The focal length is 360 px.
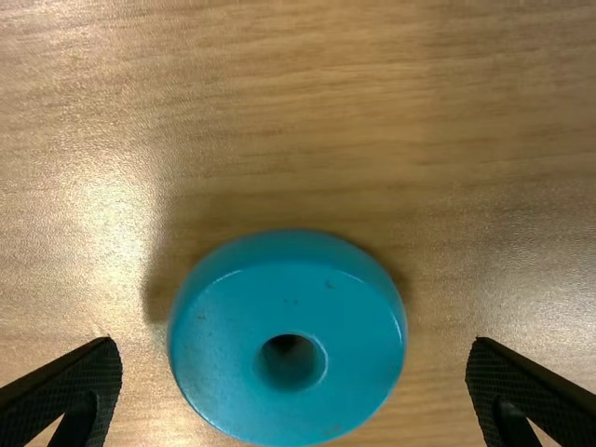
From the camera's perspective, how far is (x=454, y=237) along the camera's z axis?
0.10 metres

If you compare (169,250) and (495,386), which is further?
(169,250)

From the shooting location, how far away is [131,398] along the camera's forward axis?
4.63 inches

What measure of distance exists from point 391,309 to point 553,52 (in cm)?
7.5

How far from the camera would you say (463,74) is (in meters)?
0.09

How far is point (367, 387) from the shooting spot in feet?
0.31

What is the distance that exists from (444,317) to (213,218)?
76 mm

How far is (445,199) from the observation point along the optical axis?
99mm

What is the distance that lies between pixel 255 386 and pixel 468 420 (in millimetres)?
82

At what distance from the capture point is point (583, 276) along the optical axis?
0.355ft

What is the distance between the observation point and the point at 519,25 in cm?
8.6

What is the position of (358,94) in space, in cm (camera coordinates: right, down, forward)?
(1.7, -3.3, 9.0)

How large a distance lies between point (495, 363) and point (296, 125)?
7.3 cm

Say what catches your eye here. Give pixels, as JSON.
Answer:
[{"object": "light blue ring", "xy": [287, 372]}]

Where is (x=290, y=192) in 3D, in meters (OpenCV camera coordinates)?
(-0.001, -0.009, 0.097)

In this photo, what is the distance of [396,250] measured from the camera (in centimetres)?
10.3
